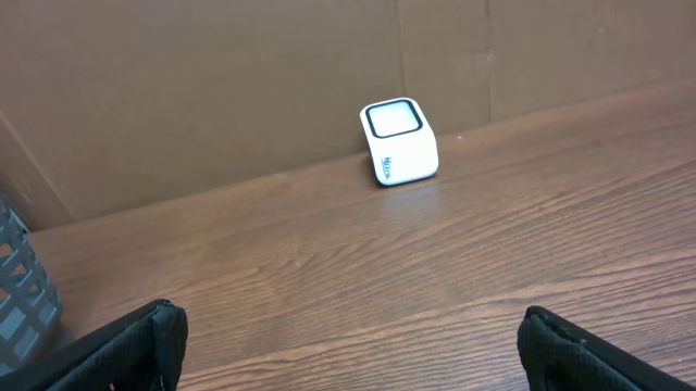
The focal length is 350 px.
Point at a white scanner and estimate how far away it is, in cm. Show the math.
Pixel: (399, 143)
Opposite edges: (369, 148), (433, 133)
Size in the image = √((433 - 369)² + (148 - 133)²) = 66 px
Physical size ≈ 8.9 cm
Depth = focal length × physical size / size in the image = 350 × 8.9 / 66 = 47.2 cm
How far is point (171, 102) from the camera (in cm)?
58.1
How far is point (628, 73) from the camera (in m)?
0.624
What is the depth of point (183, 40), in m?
0.539
